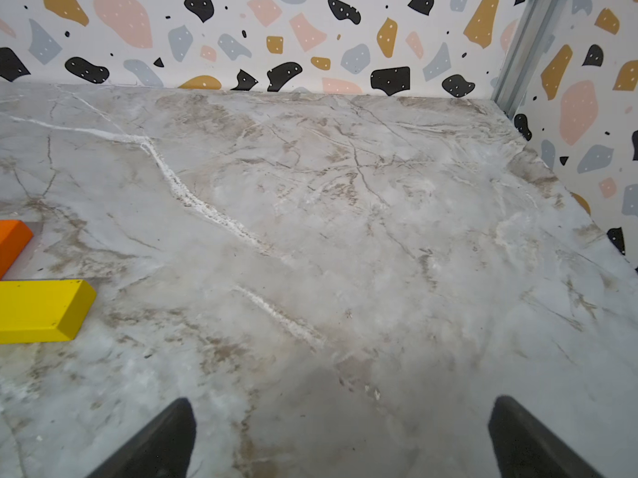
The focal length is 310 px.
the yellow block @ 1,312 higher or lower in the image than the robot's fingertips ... higher
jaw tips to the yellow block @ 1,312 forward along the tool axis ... 2.6 inches
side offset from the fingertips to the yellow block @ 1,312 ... left: 7.2 inches
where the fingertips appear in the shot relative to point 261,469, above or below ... above
